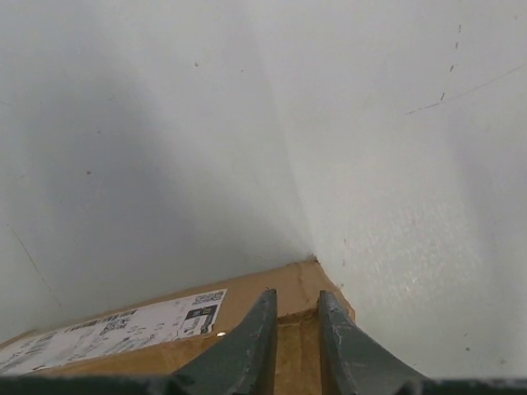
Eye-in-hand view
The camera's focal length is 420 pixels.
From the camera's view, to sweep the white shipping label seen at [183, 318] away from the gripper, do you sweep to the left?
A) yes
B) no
A)

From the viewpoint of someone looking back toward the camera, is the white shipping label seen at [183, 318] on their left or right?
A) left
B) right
B)

